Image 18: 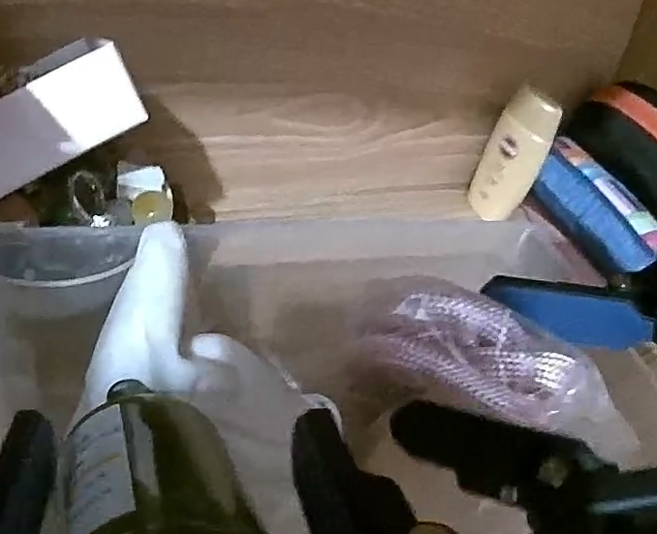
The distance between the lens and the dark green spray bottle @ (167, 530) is 3 inches.
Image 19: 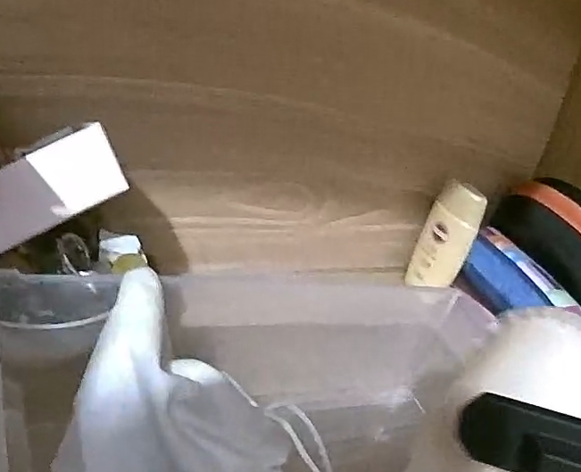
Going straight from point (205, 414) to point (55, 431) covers 4 inches.
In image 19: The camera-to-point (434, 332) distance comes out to 13 inches.
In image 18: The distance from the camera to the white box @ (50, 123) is 8 inches.
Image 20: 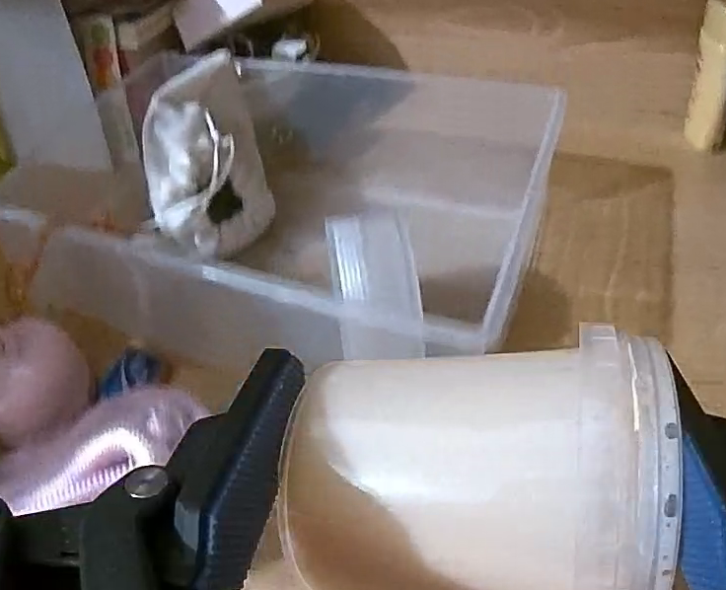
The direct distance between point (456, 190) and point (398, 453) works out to 10 inches.
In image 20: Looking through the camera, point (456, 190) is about 14 inches away.
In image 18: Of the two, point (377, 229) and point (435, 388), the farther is point (377, 229).
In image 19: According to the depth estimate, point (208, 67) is 12 inches from the camera.
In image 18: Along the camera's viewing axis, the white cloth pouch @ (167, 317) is 6 inches out.
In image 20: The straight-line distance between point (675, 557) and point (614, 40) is 15 inches.
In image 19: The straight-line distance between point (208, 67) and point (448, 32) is 8 inches.
